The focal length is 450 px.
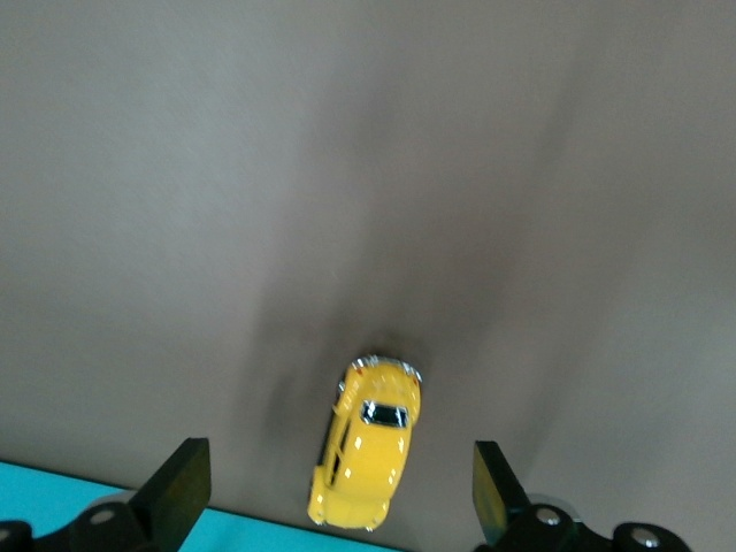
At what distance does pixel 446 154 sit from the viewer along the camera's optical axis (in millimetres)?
236

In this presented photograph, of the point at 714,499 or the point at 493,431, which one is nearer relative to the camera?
the point at 493,431

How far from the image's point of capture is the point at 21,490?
23.0cm

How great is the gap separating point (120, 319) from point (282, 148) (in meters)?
0.124

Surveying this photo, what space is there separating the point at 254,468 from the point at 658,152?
0.978 feet

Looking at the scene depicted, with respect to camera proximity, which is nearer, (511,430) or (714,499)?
(511,430)

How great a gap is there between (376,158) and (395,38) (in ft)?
0.192

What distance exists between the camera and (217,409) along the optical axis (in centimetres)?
25.3

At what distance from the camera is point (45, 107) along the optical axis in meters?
0.208

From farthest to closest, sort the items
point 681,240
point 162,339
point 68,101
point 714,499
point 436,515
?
1. point 714,499
2. point 436,515
3. point 681,240
4. point 162,339
5. point 68,101

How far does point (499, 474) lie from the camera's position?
0.125 meters

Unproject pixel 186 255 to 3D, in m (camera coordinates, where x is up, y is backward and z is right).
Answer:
(0.013, -0.232, -0.096)

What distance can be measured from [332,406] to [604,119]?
0.222 m

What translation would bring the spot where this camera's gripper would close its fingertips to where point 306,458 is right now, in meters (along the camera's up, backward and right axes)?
(-0.045, -0.104, -0.029)

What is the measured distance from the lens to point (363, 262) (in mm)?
244

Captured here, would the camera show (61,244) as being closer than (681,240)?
Yes

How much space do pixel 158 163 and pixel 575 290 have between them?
0.240 m

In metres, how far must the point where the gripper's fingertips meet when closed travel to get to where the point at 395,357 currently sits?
0.100

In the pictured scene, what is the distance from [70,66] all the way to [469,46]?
19.2cm

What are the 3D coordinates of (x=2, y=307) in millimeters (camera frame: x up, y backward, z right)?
(-14, -226, -189)

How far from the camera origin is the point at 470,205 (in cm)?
24.4

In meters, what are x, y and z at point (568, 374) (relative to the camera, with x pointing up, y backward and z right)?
(-0.058, -0.278, 0.123)

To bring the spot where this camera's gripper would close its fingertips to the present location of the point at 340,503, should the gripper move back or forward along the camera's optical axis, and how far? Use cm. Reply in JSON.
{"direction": "forward", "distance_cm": 7.9}

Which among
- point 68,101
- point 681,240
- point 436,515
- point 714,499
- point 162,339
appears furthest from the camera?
point 714,499

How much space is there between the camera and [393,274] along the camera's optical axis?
248 millimetres

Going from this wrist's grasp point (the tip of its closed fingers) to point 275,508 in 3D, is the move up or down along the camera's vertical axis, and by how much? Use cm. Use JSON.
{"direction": "down", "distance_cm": 7.9}

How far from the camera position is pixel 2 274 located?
22.2 cm
